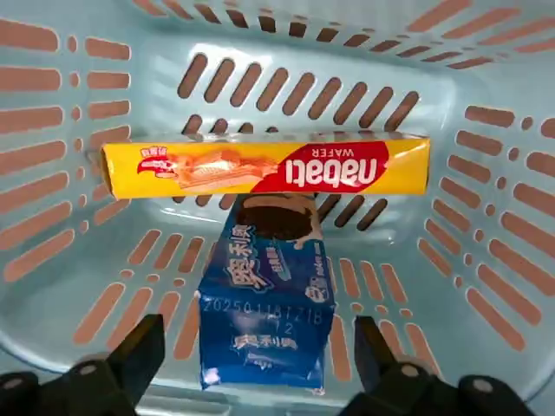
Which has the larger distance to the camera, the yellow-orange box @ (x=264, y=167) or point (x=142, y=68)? Point (x=142, y=68)
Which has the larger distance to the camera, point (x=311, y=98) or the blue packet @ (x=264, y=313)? Point (x=311, y=98)
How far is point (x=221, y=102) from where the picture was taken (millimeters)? 278 mm
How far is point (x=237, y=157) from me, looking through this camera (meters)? 0.197 m
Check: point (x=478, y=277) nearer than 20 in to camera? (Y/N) Y
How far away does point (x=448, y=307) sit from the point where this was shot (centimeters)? 24.3 cm
